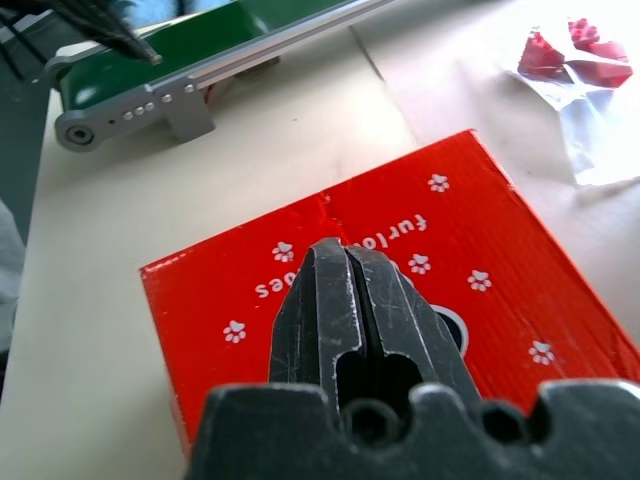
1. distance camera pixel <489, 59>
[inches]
16.4 inches
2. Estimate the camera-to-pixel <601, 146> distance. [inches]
12.6 inches
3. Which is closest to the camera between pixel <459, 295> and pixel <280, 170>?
pixel <459, 295>
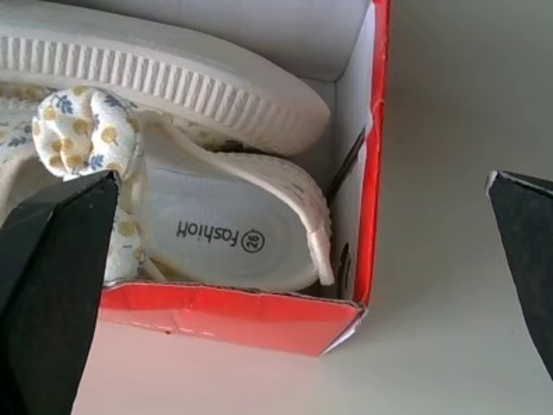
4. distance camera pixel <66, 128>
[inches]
6.3 inches
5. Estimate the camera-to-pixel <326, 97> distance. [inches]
10.3 inches
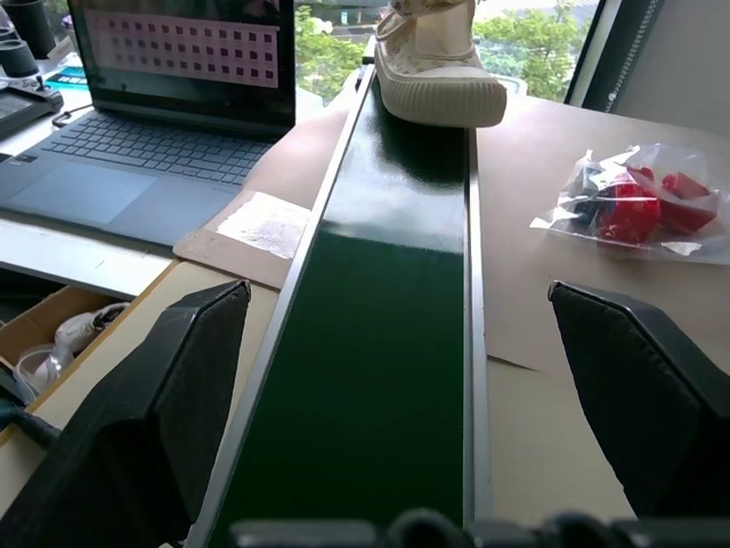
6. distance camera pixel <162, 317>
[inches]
3.0 inches
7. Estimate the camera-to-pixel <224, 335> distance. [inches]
3.4 inches
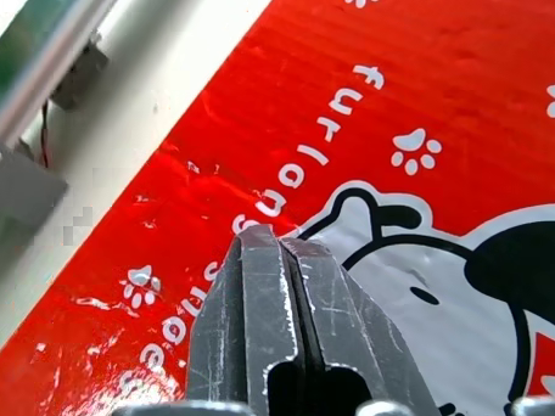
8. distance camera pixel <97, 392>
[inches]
5.1 inches
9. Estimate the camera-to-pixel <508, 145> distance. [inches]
4.5 inches
